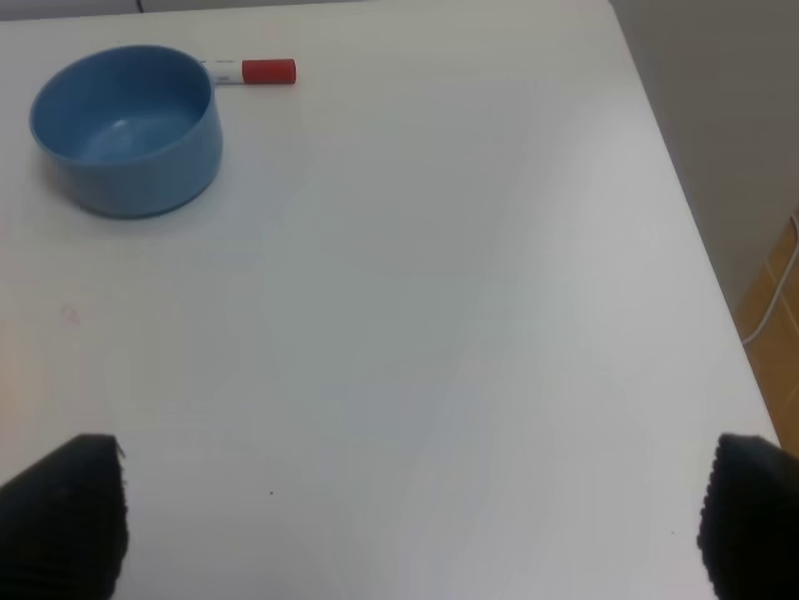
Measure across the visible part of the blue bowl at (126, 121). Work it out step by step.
Actual span ≈ 12.0 cm
Edges: (108, 50), (149, 215)
Apparent span = √((149 − 108)² + (215 − 50)²) = 170 px
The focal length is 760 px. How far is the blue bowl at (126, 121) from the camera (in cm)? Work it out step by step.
Depth = focal length × actual span / apparent span = 760 × 12.0 / 170 = 53.6 cm
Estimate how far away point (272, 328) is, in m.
0.449
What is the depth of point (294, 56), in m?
0.608
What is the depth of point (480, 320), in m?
0.452
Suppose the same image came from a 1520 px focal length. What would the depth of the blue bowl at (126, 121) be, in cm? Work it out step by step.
Depth = focal length × actual span / apparent span = 1520 × 12.0 / 170 = 107.3 cm
